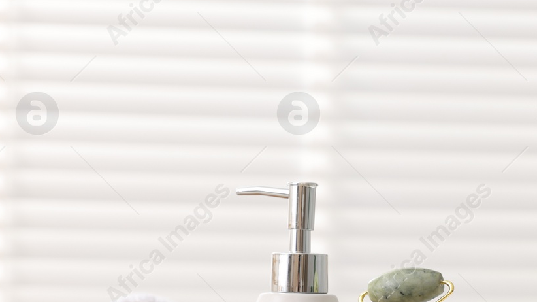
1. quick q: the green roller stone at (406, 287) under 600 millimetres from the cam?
no
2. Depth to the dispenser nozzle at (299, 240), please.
1010 millimetres
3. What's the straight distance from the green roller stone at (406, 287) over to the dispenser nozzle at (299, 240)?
114 millimetres
